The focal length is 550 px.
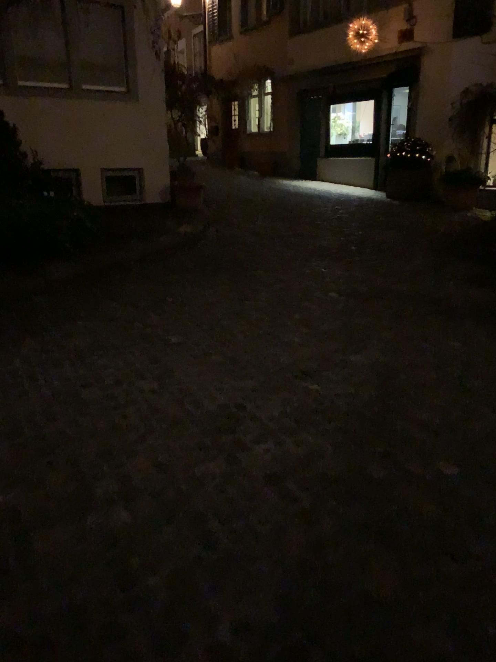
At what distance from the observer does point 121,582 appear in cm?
174

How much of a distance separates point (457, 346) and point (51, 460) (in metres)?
2.69

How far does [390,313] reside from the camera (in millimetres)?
4422

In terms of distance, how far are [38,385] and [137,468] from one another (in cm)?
106

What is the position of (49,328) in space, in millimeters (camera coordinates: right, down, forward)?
(-1441, 34, 3998)

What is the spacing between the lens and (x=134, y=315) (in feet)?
14.0

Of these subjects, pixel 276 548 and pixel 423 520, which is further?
pixel 423 520

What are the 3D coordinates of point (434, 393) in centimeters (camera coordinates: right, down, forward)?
(105, 39, 308)

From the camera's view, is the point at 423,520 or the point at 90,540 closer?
the point at 90,540

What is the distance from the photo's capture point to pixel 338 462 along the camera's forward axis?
2.41 metres

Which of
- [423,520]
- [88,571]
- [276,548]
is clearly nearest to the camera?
[88,571]

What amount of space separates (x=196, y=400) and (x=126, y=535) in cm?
106

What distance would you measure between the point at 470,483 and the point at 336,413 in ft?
2.45

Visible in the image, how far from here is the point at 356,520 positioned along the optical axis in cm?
205

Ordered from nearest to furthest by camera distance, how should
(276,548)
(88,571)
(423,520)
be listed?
(88,571), (276,548), (423,520)

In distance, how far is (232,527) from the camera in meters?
2.00

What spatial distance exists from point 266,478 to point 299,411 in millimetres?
617

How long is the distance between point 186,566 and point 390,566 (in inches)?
26.8

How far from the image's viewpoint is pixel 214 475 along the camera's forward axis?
2.31 meters

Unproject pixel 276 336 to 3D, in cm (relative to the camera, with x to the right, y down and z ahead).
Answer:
(21, 9, 389)

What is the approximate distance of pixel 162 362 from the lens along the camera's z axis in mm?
3422

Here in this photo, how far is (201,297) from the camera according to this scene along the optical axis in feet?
15.7
